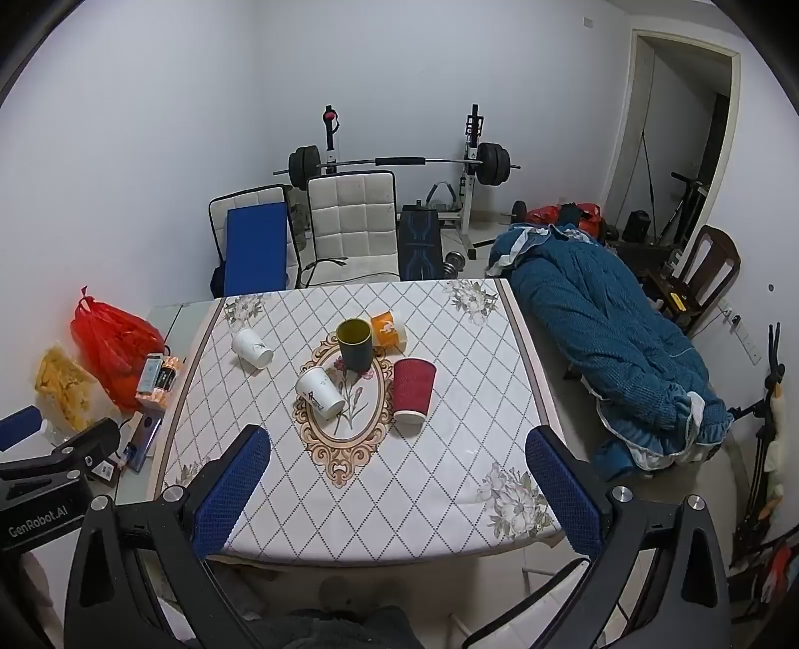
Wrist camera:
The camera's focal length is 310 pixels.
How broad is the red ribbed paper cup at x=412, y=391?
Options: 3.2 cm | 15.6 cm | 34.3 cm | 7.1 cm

7.1 cm

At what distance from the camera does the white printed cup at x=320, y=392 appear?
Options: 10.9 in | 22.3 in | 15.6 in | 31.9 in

22.3 in

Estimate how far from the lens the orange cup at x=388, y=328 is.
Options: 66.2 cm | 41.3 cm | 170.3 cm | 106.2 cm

66.2 cm

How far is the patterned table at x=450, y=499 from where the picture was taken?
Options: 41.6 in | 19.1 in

19.1 in

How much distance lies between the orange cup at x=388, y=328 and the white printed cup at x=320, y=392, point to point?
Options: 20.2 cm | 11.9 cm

20.2 cm

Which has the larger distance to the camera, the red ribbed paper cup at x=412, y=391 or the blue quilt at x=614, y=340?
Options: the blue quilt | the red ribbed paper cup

the blue quilt

